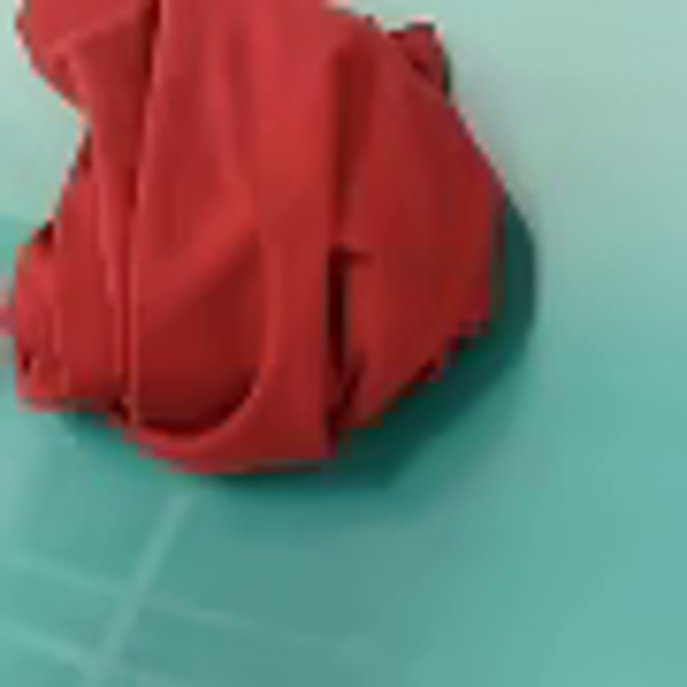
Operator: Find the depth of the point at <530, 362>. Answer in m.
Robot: 0.635 m
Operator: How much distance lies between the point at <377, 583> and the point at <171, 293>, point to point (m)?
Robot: 0.126 m
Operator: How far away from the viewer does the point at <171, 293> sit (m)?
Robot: 0.591 m
